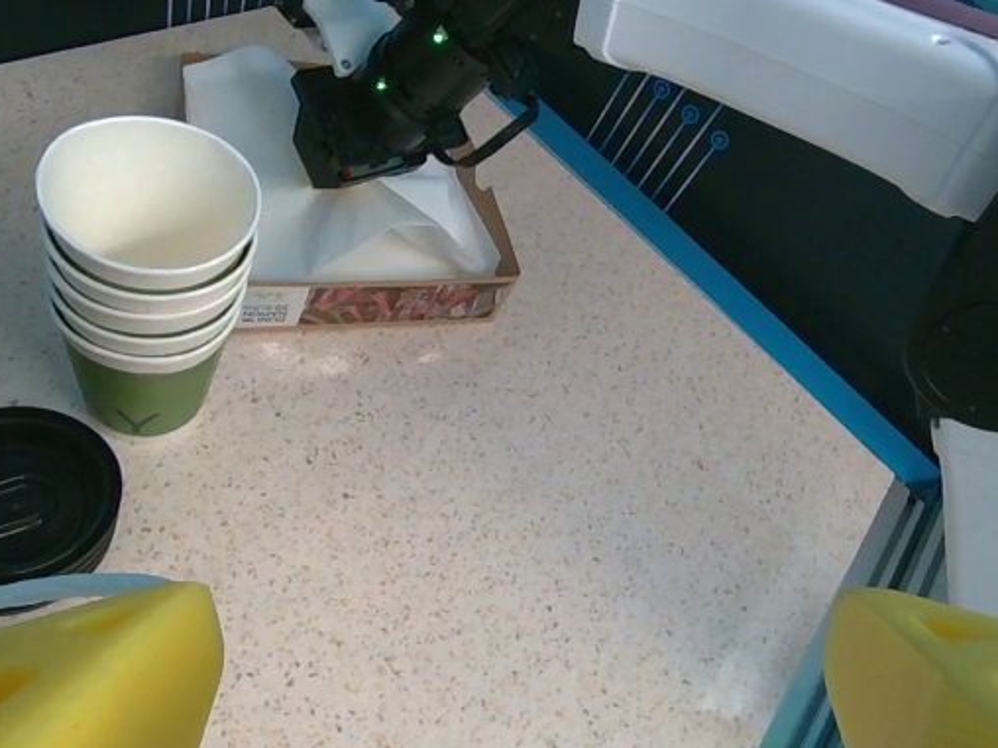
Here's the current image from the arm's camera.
How far does the round black lid at (10, 493) sit to either side of the jaws?
a: 24.4 cm right
b: 24.4 cm left
=> b: 24.4 cm left
Say the depth of the round black lid at (10, 493).
a: 15.0 cm
b: 36.1 cm
c: 9.7 cm
d: 23.3 cm
=> b: 36.1 cm
